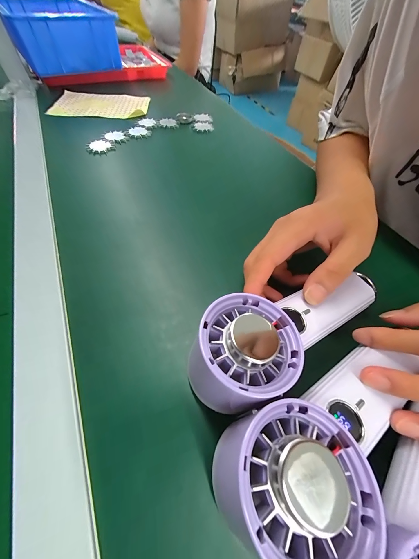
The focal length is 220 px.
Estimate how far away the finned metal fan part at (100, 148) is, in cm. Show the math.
Edge pixels: (86, 147), (115, 147)
True size ≈ 4.8 cm
Size in pixels = 115 − 86 = 29 px
Depth = focal length × true size / size in pixels = 220 × 4.8 / 29 = 36.4 cm
